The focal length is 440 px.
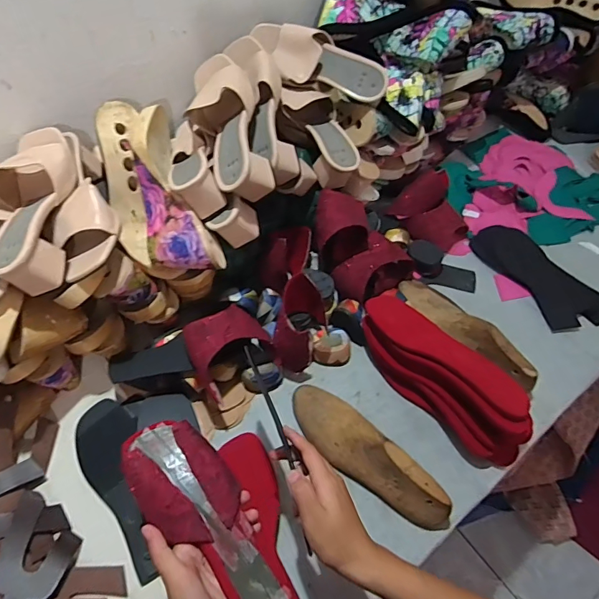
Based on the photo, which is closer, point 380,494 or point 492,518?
point 380,494

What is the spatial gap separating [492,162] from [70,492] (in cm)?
99.7

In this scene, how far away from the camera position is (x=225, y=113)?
0.63 metres

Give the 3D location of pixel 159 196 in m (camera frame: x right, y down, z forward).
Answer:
(-0.187, -0.137, 0.561)

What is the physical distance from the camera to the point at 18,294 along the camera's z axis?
1.561ft

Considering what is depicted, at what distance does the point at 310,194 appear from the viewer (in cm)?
70.4

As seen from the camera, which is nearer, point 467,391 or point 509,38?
point 467,391

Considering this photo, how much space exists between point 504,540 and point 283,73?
52.18 inches

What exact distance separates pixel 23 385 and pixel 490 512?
126.0cm

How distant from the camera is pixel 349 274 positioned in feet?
2.33

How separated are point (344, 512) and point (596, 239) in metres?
0.76

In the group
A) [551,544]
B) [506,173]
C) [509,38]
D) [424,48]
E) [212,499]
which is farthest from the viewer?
[551,544]

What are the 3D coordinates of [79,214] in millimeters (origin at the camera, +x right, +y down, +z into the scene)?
(-260, -101, 494)

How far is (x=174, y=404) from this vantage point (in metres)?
0.64

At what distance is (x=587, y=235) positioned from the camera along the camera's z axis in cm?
87.1

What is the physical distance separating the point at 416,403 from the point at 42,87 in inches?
26.74

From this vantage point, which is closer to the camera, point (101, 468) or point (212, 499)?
point (212, 499)

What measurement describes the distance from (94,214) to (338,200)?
0.35 m

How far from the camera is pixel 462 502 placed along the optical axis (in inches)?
24.17

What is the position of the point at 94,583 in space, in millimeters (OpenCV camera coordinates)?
(-242, 332, 524)

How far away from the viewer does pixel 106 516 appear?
0.56 m

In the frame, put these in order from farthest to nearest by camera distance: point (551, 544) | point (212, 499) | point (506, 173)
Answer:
point (551, 544) → point (506, 173) → point (212, 499)

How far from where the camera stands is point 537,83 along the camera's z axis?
102.1cm
